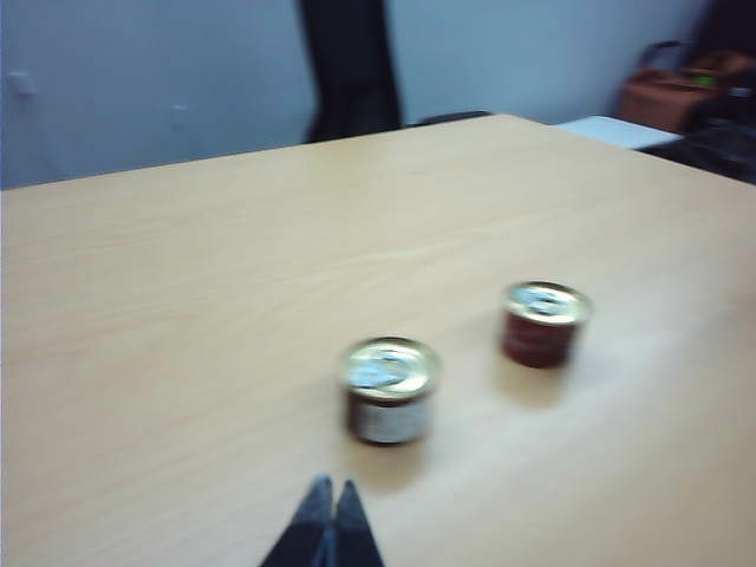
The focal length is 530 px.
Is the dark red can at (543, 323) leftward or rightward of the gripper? right
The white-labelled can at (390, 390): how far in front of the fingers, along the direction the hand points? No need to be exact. 16 cm
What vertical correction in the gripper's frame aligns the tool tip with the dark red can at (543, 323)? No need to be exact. 11 cm down
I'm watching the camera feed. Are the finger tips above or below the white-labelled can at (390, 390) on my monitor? below
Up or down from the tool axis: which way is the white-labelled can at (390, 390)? down
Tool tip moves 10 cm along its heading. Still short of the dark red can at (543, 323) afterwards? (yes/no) yes
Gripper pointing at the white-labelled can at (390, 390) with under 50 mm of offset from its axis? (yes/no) no
